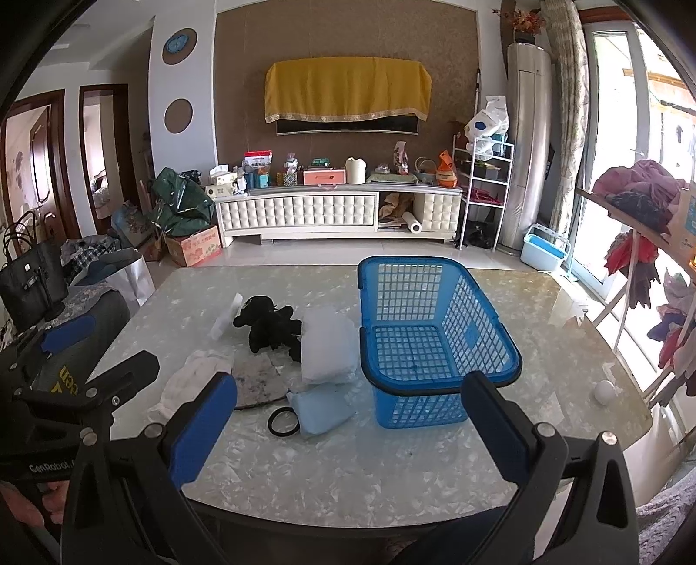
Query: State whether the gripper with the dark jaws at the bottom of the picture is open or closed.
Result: It is open.
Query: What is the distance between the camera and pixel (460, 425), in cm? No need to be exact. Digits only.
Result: 31
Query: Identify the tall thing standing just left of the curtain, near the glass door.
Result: It is a tall, silvery, column-shaped appliance.
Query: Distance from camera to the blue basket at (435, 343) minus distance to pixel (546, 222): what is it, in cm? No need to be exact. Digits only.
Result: -118
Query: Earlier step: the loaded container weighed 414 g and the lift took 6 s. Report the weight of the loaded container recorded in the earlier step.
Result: 414 g
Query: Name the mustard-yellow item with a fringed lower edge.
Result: a cloth cover
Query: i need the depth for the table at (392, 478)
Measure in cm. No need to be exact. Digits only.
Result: 26
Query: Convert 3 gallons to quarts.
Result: Three gallons is equal to 12 quarts.
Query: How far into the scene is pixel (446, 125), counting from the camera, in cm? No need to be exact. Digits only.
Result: 153
